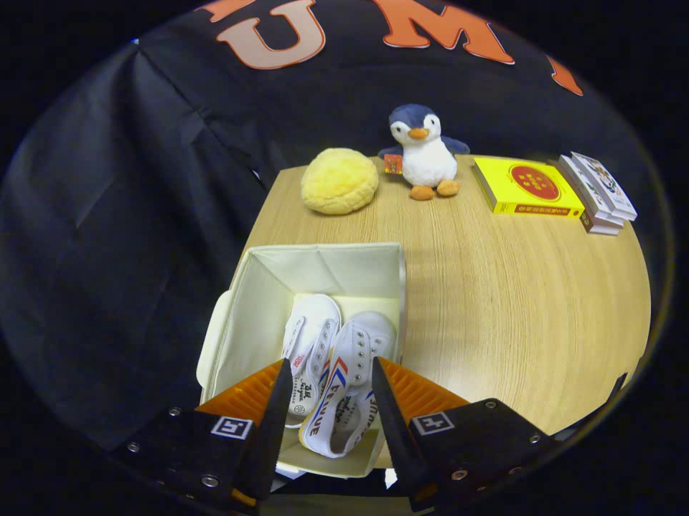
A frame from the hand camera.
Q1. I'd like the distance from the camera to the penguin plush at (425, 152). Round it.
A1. 40 centimeters.

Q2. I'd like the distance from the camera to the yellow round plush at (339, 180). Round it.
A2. 43 centimeters.

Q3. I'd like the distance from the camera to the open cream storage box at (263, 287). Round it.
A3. 30 centimeters.

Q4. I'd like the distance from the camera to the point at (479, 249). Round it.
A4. 38 centimeters.

